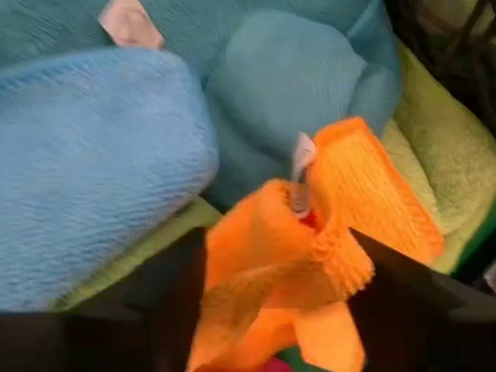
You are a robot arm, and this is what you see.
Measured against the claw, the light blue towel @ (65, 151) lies left.
